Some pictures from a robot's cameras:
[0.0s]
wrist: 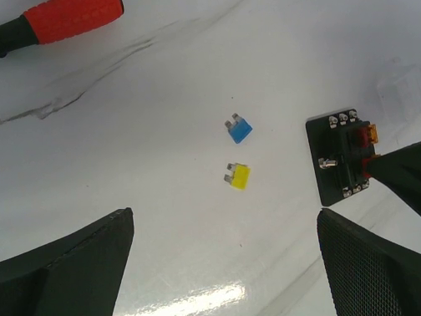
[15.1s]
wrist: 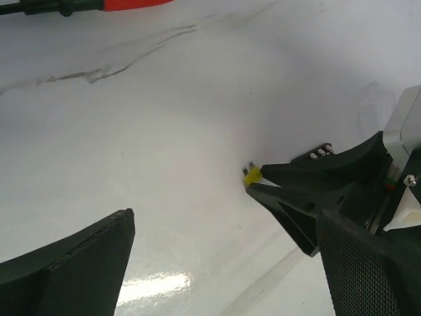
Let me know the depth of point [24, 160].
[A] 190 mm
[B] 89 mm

[A] 190 mm

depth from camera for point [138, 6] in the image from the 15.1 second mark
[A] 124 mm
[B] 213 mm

[B] 213 mm

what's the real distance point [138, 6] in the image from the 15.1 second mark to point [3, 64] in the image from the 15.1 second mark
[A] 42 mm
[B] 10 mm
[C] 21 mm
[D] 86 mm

[D] 86 mm

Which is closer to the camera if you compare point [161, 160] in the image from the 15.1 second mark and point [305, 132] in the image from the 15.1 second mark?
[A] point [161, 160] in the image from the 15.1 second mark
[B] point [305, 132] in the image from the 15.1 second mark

[A] point [161, 160] in the image from the 15.1 second mark

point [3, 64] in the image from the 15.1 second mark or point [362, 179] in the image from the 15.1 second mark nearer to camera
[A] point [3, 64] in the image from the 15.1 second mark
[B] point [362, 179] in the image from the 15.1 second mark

[A] point [3, 64] in the image from the 15.1 second mark

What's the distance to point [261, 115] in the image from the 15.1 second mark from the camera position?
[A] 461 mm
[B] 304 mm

[B] 304 mm

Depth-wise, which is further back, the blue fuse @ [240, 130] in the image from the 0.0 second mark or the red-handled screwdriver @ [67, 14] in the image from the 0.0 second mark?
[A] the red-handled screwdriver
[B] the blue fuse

[B] the blue fuse

